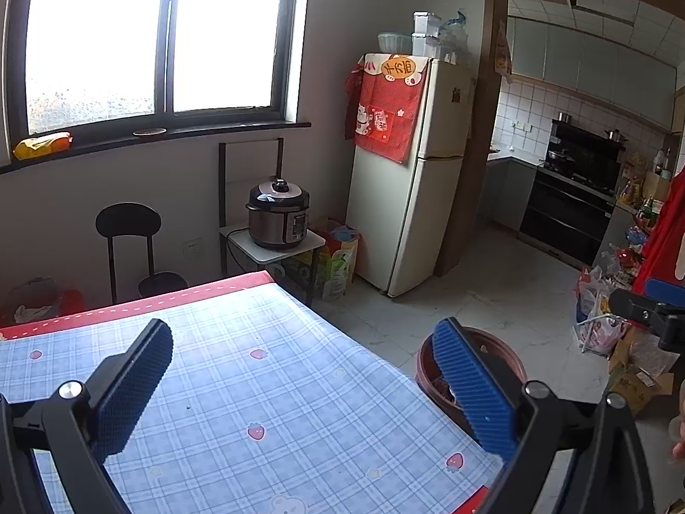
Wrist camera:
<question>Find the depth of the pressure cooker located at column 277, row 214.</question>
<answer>137.5 centimeters.</answer>
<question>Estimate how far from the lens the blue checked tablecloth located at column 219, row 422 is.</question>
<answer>41.4 centimeters.</answer>
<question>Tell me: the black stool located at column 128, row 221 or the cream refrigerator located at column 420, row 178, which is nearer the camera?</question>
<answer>The black stool.</answer>
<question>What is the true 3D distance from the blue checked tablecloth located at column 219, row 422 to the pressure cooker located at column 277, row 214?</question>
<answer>102.5 centimeters.</answer>
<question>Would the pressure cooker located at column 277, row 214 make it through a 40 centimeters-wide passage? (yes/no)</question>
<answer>Yes.</answer>
